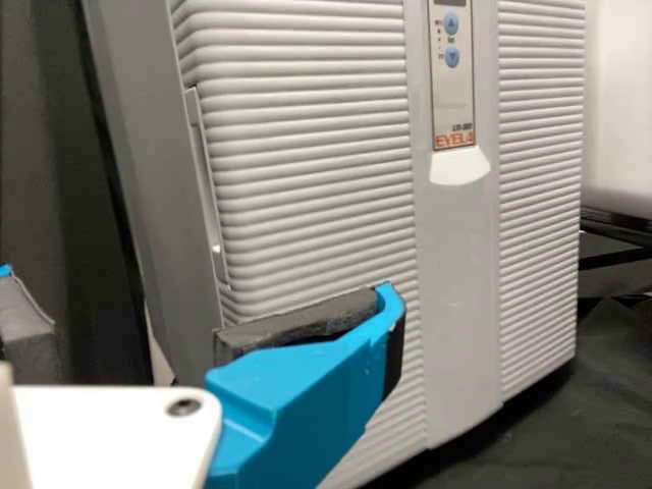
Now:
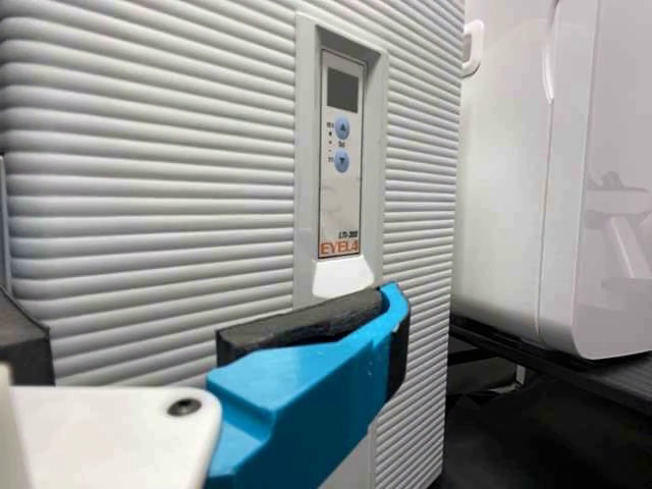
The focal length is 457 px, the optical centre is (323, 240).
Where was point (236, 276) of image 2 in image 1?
[363, 167]
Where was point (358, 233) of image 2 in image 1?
[472, 125]
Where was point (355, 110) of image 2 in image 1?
[463, 4]
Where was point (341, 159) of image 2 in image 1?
[452, 54]
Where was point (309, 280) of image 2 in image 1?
[426, 171]
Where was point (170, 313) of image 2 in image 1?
[314, 197]
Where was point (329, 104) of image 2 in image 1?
[436, 3]
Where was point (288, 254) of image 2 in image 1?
[406, 147]
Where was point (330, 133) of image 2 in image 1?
[439, 31]
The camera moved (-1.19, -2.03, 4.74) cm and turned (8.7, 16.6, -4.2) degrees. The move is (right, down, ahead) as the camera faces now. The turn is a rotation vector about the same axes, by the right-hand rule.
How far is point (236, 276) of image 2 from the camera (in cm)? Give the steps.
In image 1: (363, 167)
Lens distortion: small
Without the rotation = (363, 167) rotated by (-8.7, -16.6, 4.2) degrees = (232, 235)
Disparity in y = 235 - 276 = -41 px
Pixels from centre = 235 - 240 = -5 px
Depth = (focal length · move down - pixels from centre · move ahead) / disparity = (457 · (-2.03) - (-5) · 4.74) / (-41) = (-927.71 - (-23.7)) / (-41) = -904.01 / (-41) = 22.0 cm
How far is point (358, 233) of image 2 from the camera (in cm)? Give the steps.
In image 1: (472, 125)
Lens distortion: small
Without the rotation = (472, 125) rotated by (-8.7, -16.6, 4.2) degrees = (338, 206)
Disparity in y = 206 - 233 = -27 px
Pixels from centre = 206 - 240 = -34 px
Depth = (focal length · move down - pixels from centre · move ahead) / disparity = (457 · (-2.03) - (-34) · 4.74) / (-27) = (-927.71 - (-161.16)) / (-27) = -766.55 / (-27) = 28.4 cm
